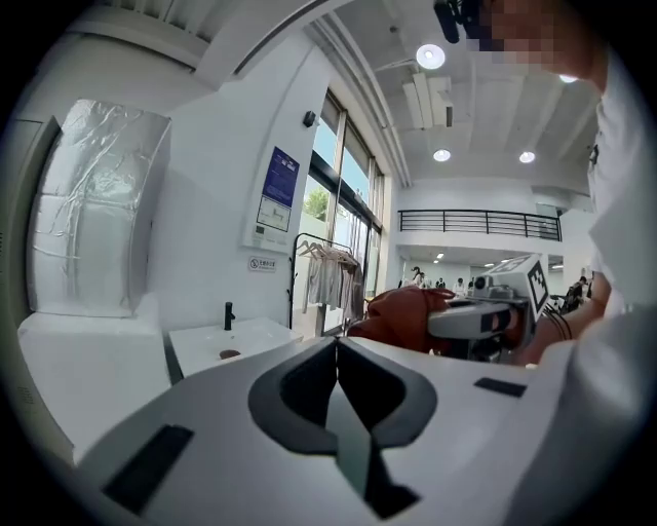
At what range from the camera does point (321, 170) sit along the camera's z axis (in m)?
2.011

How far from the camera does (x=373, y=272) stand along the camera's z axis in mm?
4297

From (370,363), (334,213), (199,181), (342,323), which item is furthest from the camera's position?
(342,323)

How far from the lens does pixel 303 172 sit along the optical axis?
1.387m

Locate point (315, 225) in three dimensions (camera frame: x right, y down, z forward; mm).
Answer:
(-244, -530, 2201)

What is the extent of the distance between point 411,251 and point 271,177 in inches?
223.34

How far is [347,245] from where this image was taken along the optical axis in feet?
9.685

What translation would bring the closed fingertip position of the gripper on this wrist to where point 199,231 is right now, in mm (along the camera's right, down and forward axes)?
(-805, -236, 644)

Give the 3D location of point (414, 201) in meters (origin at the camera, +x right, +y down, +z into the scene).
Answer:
(3.002, -2.214, 5.106)

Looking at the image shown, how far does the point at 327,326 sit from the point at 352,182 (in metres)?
2.909

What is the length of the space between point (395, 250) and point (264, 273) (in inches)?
191.84

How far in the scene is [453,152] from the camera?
349.3 cm

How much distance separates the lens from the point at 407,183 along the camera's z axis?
17.083 ft

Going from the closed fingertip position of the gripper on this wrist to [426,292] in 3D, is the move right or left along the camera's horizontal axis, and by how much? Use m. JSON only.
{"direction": "right", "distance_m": 0.098}

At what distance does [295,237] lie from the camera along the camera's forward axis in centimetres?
137.9

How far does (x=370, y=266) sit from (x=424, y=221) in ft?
9.356

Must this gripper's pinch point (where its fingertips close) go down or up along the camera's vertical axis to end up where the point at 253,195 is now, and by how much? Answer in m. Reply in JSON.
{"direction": "up", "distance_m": 0.532}

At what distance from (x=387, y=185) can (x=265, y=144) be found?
4.552 m

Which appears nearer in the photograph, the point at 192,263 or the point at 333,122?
the point at 192,263

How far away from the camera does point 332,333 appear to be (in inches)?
103.97

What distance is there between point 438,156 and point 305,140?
4.732m

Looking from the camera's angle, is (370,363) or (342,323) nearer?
(370,363)

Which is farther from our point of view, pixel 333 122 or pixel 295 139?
pixel 333 122

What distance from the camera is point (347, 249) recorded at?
2199 millimetres

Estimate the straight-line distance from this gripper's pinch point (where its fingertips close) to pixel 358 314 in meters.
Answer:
2.025

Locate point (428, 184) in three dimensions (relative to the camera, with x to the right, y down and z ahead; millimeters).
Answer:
(3581, -2898, 4885)

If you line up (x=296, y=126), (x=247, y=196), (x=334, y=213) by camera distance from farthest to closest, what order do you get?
1. (x=334, y=213)
2. (x=296, y=126)
3. (x=247, y=196)
